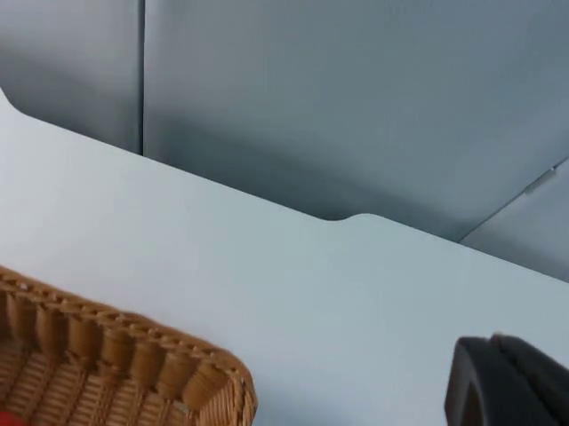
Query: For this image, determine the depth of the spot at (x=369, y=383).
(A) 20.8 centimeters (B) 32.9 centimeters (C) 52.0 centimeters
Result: C
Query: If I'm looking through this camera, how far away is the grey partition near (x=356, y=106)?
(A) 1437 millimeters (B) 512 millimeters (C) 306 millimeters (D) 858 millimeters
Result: B
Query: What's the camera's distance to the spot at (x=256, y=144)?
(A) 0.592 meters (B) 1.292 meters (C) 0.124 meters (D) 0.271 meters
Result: A
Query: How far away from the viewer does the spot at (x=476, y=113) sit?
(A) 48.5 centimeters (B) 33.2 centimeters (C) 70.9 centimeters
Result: A
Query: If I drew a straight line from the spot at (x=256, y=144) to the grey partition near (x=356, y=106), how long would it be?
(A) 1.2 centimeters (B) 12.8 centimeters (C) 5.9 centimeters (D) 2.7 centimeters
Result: B
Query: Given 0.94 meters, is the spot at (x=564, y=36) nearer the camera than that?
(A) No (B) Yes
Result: B
